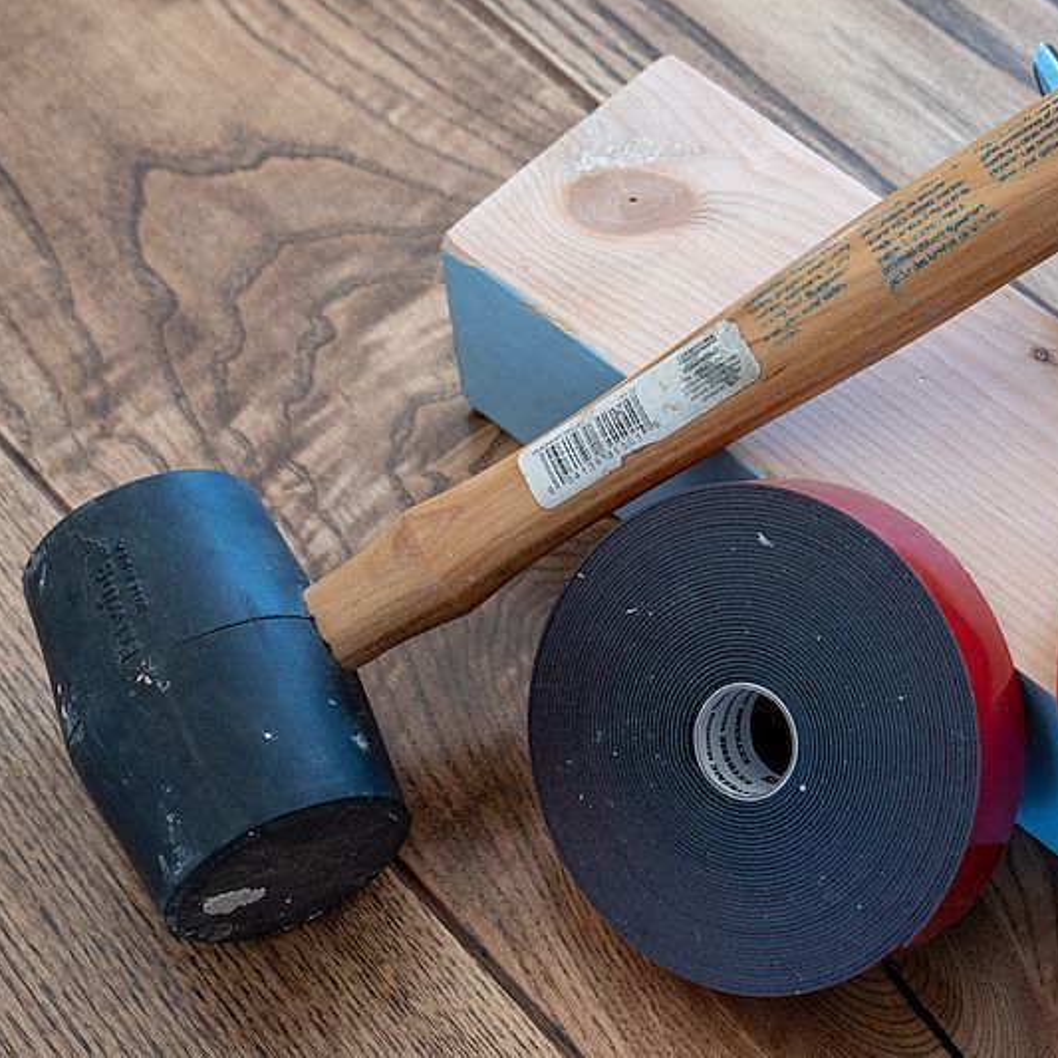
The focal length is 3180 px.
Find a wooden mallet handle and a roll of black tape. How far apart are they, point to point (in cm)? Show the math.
Wooden mallet handle: at (830, 314), depth: about 72.4 cm
Roll of black tape: at (775, 733), depth: about 77.8 cm
Offset across the image: about 10.2 cm
Depth offset = 77.8 - 72.4 = 5.4 cm
Straight-line distance = sqrt(offset across the image^2 + depth offset^2) = sqrt(10.2^2 + 5.4^2) = 11.5 cm
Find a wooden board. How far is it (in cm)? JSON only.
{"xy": [914, 447], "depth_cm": 76.1}
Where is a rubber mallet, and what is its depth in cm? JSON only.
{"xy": [282, 654], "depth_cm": 74.6}
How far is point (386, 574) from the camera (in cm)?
75.5
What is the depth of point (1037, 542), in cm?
74.4
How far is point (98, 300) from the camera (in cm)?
85.9
